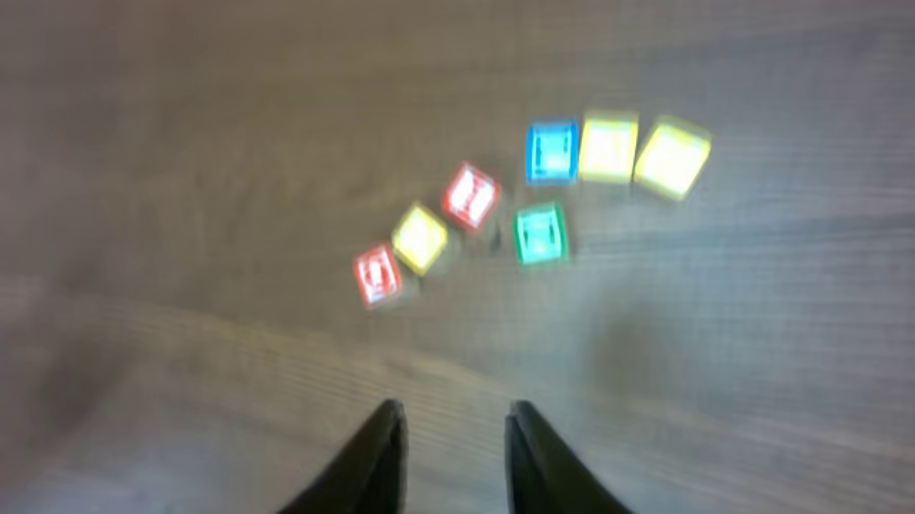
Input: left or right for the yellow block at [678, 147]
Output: Right!
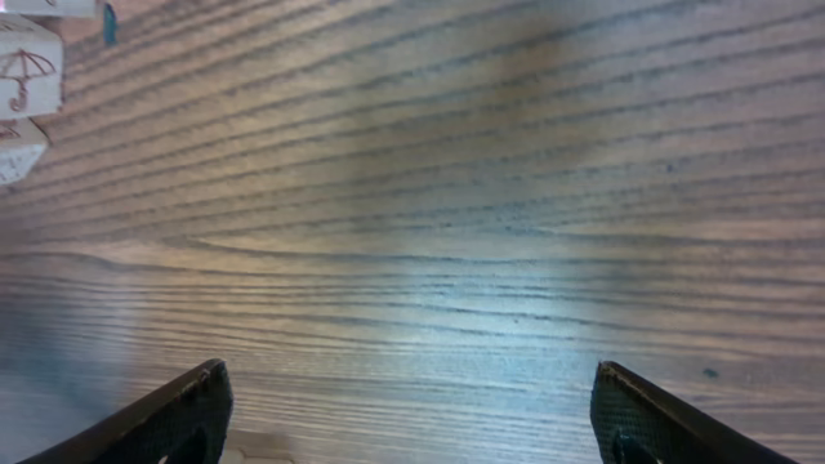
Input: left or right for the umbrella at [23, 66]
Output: Left!
